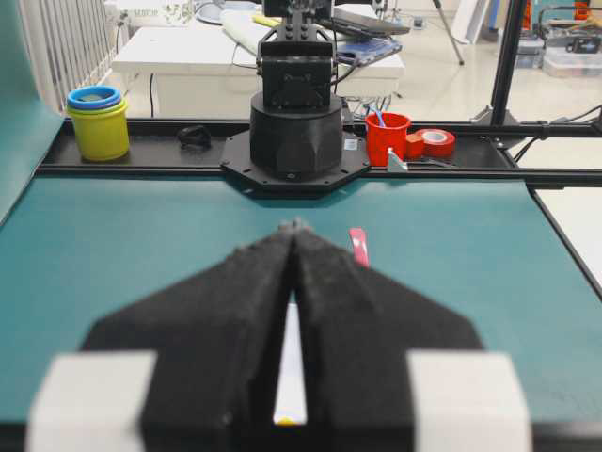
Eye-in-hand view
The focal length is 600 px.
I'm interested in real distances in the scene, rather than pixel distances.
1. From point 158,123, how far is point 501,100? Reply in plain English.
roughly 0.555 m
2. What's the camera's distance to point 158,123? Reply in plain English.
Point 158,123 sits about 0.944 m away.
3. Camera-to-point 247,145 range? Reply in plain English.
Around 0.857 m.
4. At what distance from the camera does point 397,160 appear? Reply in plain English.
I'd estimate 0.827 m.
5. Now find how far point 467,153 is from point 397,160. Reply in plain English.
Close to 0.151 m.
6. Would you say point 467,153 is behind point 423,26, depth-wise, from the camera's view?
No
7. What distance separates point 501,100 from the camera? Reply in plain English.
It's 0.973 m away.
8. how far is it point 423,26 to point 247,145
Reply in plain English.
About 3.937 m, straight-line.
